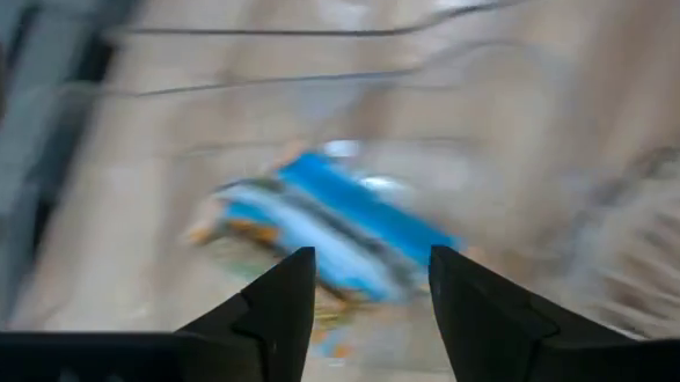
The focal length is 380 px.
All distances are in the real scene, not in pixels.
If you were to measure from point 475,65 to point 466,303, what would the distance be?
0.21 metres

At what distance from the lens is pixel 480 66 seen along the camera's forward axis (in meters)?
0.24

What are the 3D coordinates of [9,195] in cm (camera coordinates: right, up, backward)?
(-26.0, -0.3, -29.3)

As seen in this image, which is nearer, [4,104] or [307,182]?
[307,182]

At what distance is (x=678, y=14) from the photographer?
22.4 cm

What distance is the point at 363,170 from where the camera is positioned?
9.87 inches

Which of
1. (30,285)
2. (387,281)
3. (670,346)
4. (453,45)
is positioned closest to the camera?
(670,346)

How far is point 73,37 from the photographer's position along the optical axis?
301mm

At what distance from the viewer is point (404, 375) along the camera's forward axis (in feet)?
0.74

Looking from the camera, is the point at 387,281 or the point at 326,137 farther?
the point at 326,137

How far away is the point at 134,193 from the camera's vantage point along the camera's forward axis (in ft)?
0.93

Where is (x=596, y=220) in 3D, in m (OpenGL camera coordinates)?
(0.154, -0.018, -0.223)

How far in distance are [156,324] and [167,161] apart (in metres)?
0.12

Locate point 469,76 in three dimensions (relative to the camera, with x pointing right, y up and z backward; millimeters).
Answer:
(85, 74, -245)

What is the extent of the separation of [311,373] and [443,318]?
0.18 m

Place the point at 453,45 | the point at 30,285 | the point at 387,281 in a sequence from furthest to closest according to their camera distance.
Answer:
the point at 30,285
the point at 453,45
the point at 387,281

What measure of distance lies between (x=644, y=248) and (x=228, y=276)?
0.26 meters

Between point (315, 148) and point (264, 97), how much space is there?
0.179ft

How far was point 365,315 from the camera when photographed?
223 mm

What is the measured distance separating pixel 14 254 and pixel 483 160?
0.36 m

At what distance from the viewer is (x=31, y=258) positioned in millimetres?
296

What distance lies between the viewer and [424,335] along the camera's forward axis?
0.726 ft

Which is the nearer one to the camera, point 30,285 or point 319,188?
point 319,188
